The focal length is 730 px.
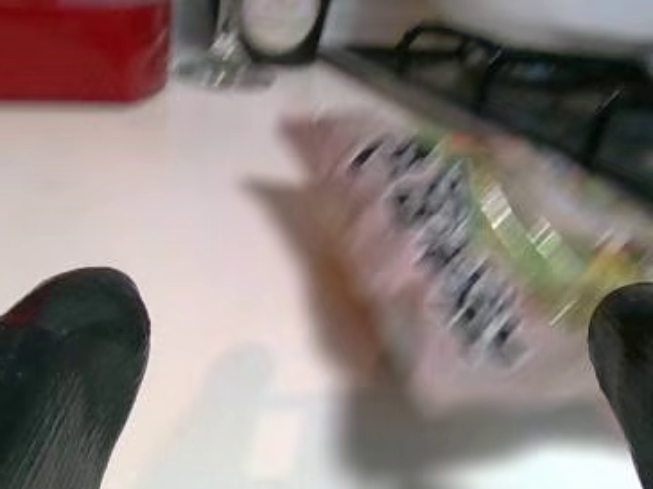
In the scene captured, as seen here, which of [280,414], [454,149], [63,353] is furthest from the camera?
[454,149]

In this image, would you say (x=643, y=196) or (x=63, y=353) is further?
(x=643, y=196)

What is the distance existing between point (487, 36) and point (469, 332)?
37.9 cm

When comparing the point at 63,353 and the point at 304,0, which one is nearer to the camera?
the point at 63,353

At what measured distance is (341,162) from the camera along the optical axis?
0.232 metres

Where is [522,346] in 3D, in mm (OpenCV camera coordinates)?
(44, 23, 164)

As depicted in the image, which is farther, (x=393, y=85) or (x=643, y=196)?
(x=393, y=85)

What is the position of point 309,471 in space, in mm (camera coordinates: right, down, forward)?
(-4, 50, 160)

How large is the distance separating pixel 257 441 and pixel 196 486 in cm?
2.0

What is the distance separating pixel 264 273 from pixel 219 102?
0.217 m

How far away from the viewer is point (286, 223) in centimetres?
27.9

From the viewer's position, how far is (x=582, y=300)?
17.6 centimetres

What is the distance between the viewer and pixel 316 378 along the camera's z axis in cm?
19.1

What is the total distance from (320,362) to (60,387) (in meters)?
0.132

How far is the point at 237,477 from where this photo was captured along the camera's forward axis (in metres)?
0.156

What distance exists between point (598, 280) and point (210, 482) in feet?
0.342

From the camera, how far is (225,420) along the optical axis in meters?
0.172

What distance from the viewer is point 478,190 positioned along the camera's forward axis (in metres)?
0.208

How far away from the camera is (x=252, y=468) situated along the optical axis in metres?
0.159

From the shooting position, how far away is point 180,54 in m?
0.494

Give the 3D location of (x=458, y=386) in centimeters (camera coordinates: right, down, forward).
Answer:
(2.8, 3.0, 15.5)

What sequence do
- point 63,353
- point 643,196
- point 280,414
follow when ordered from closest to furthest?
point 63,353 → point 280,414 → point 643,196
